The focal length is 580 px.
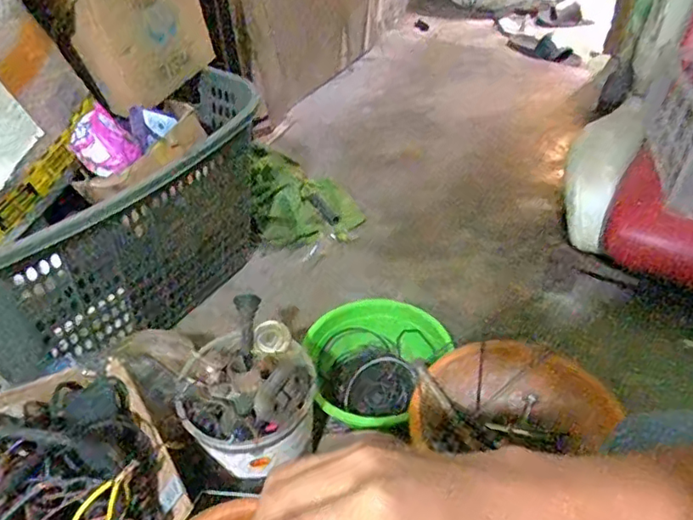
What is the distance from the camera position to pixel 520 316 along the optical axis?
1.039 meters

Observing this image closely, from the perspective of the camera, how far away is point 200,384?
2.323 feet

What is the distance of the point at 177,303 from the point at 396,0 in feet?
4.395

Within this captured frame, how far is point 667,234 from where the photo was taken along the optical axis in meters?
0.878

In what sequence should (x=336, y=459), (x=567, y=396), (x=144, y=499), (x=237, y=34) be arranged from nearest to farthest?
(x=336, y=459), (x=144, y=499), (x=567, y=396), (x=237, y=34)

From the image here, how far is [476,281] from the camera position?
107.1 cm

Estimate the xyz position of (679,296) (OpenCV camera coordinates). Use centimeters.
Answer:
(54.1, 5.9, 93.8)

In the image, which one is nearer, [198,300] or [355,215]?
[198,300]

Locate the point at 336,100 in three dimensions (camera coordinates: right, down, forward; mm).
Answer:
(-21, -345, 1253)

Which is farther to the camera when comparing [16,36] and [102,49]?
[102,49]

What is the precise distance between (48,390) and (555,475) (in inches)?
20.82

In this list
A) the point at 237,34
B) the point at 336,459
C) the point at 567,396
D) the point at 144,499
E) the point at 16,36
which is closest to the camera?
the point at 336,459

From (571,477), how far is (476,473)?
2.50 inches

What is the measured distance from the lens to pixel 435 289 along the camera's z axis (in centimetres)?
107.7

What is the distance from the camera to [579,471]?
33.8 centimetres

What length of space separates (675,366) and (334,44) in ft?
3.618

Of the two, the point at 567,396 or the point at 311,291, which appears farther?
the point at 311,291

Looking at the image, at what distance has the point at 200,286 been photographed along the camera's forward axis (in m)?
0.957

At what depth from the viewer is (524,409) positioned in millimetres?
780

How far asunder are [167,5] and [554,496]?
30.32 inches

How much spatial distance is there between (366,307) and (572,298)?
37.3 cm

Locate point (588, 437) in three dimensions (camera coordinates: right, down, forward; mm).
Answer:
(319, 233, 760)

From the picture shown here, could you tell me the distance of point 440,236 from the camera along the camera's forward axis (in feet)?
3.768
